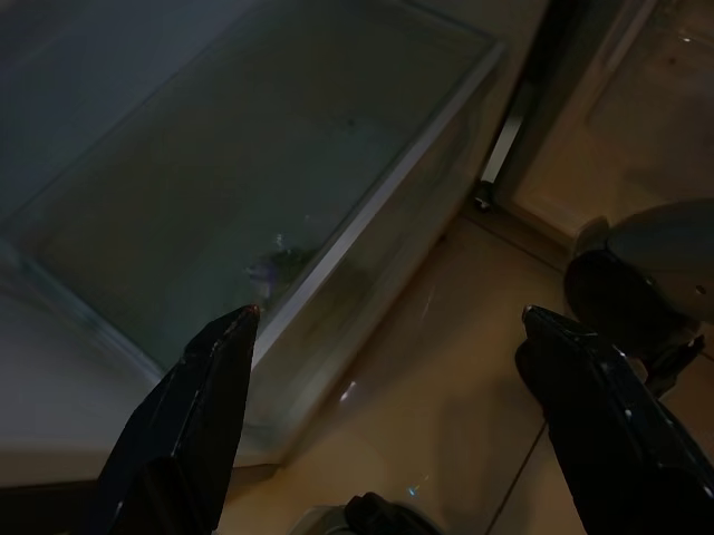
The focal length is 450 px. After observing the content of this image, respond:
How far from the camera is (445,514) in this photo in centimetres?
55.1

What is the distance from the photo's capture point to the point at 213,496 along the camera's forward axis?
0.078 metres

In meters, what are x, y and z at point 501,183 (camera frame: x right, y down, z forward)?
(0.197, -0.115, 0.608)

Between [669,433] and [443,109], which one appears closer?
[669,433]

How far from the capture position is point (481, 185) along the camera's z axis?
2.144 feet

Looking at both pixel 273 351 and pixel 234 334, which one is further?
pixel 273 351

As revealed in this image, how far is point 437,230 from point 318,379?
0.864ft

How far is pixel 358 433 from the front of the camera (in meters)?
0.580

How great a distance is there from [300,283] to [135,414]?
0.278 m

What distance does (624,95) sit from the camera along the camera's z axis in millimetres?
389

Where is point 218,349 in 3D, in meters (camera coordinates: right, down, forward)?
(-0.027, 0.016, 0.086)

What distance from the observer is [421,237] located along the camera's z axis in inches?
23.31

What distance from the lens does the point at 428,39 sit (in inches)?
18.31

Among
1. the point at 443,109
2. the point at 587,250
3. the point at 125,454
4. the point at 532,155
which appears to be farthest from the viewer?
the point at 532,155

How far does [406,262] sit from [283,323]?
28.9 cm

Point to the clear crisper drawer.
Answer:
[336,201]

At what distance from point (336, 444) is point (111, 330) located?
330mm

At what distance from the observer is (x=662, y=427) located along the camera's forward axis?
0.069 metres
